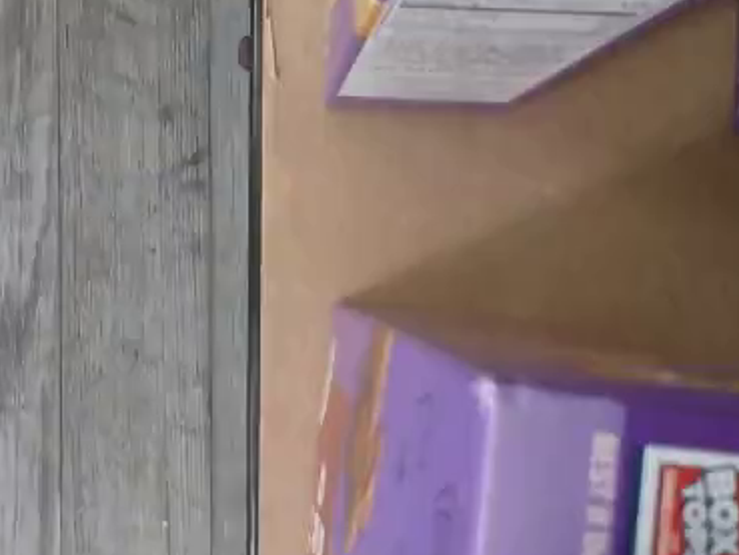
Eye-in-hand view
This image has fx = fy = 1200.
Tell me if the surface at (159, 283) is farther away than the brown board at (305, 185). Reply YES or NO.
YES
If I'm looking through this camera, how far away is the surface at (645, 323)? Give it in mm. A rough figure will do.
317 millimetres
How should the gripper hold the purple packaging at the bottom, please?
Gently by its sides, without crushing it.
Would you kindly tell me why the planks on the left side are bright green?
They aren't green; they're grey.
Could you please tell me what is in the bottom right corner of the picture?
It is a purple box with a red and white "Box Tops" style label on it.
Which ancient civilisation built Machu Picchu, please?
The Inca.
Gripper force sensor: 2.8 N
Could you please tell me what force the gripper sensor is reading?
2.8 N
